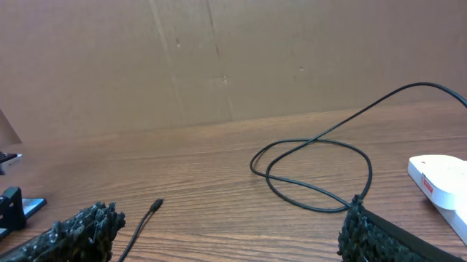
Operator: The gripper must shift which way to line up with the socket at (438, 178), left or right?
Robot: right
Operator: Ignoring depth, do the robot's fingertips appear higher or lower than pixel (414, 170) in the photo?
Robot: lower
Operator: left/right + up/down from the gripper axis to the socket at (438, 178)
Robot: 233 mm right / 89 mm down
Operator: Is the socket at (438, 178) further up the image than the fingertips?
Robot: yes
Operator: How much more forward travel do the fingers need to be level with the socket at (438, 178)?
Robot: around 148 mm
